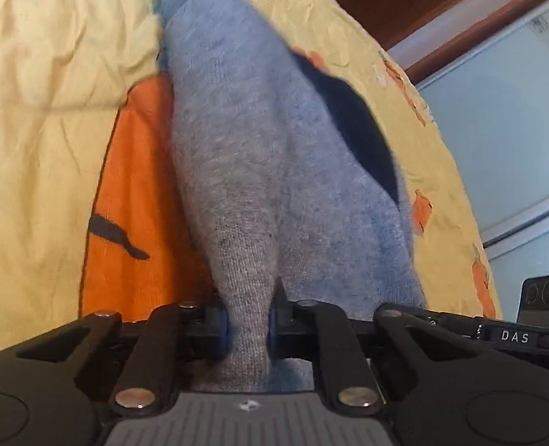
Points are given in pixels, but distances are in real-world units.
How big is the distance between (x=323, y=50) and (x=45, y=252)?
0.437 m

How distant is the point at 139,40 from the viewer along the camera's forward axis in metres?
0.188

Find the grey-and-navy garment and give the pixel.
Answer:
(267, 141)

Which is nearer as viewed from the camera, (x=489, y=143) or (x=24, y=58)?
(x=24, y=58)

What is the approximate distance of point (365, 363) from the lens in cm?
7.3

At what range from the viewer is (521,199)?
978mm

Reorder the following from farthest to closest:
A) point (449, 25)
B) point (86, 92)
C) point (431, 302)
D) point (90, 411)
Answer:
point (449, 25), point (431, 302), point (86, 92), point (90, 411)

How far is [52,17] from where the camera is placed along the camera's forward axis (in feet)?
0.482

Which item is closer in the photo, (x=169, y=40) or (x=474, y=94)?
(x=169, y=40)

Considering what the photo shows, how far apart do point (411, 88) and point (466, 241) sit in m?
0.443

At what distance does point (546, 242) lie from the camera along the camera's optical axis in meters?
0.876

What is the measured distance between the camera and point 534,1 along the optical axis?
3.482ft

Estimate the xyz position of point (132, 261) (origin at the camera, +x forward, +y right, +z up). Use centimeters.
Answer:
(13.9, -5.4, -1.5)

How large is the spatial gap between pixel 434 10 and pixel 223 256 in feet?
9.139

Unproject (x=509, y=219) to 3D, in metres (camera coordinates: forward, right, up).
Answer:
(0.981, 0.705, -0.003)

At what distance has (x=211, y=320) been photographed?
101 mm

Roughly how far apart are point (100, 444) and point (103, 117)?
0.143 metres

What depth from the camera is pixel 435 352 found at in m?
0.083
